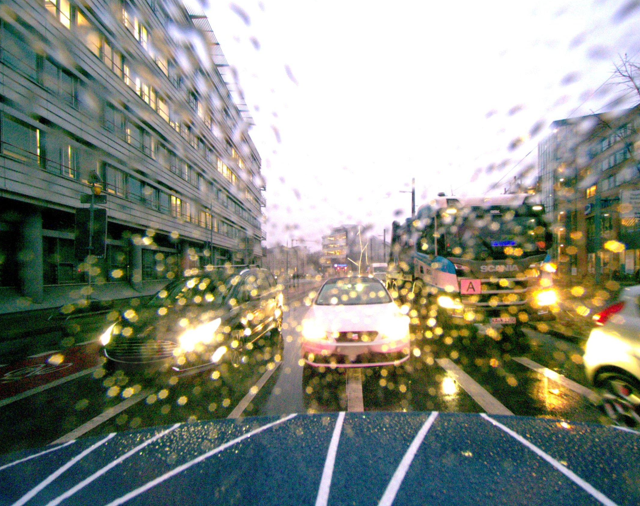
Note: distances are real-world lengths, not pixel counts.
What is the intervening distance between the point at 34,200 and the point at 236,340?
487 inches

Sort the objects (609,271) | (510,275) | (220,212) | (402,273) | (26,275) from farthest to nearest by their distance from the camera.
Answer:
(609,271) > (220,212) > (26,275) > (402,273) > (510,275)

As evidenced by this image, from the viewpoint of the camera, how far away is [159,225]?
63.9 feet

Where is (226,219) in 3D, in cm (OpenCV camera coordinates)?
(-1046, -364, 3287)

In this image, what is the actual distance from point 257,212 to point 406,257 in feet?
131

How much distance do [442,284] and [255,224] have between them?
43.5m

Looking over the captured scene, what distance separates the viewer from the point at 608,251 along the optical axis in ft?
127

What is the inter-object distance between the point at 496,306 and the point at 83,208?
16979 mm

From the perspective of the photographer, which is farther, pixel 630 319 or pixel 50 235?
pixel 50 235

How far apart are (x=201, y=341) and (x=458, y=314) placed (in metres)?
4.55

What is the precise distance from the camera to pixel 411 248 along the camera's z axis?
862 centimetres

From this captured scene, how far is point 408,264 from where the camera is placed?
30.1ft

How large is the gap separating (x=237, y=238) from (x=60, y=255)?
22147 mm

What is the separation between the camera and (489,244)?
234 inches

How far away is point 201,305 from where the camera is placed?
6.26 m

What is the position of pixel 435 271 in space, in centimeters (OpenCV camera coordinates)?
(240, 39, 547)

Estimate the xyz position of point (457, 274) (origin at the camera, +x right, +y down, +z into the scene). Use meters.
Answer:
(2.72, 0.42, 5.17)

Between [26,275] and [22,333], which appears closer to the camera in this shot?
[22,333]

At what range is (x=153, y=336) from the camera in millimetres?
3865

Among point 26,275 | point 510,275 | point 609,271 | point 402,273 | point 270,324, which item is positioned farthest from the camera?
point 609,271

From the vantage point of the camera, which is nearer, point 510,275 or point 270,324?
point 510,275

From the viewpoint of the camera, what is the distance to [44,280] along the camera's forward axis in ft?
42.4

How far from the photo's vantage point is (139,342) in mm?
3783
